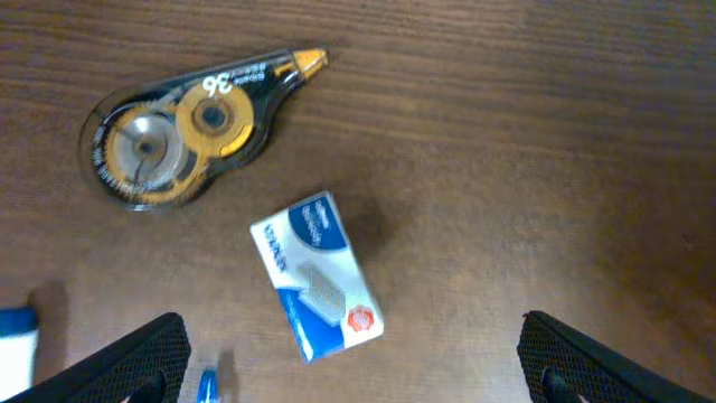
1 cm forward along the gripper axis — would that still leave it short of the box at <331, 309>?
Yes
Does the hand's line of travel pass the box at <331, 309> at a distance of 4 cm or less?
Yes
